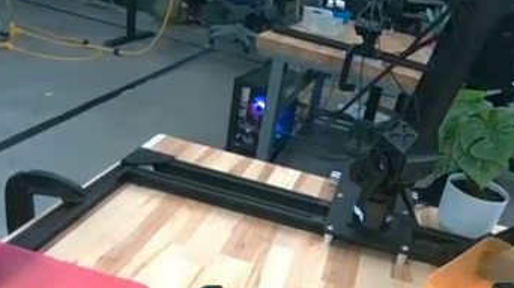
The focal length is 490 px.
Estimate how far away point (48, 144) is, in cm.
248.4
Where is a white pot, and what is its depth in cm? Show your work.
Pixel: (471, 213)
Edge pixels: (442, 198), (500, 216)
Apparent size = sqrt((500 - 442)**2 + (216 - 198)**2) = 61 px
Physical size ~ 8.8 cm
Distance = focal length * physical size / apparent size = 490 * 8.8 / 61 = 70.7 cm
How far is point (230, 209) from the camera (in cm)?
72.2
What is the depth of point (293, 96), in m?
2.396
